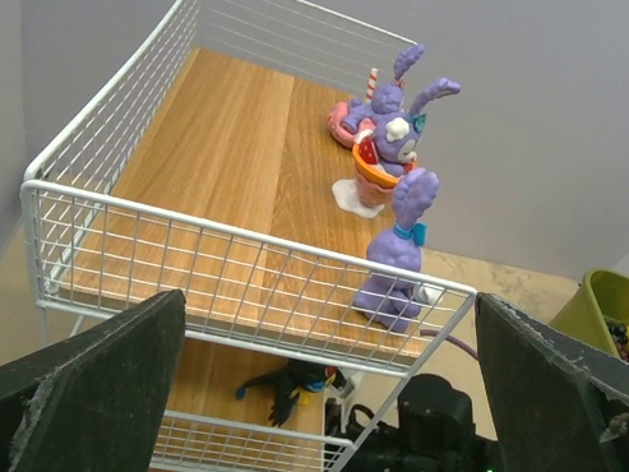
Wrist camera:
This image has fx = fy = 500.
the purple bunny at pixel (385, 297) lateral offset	24 mm to the right.
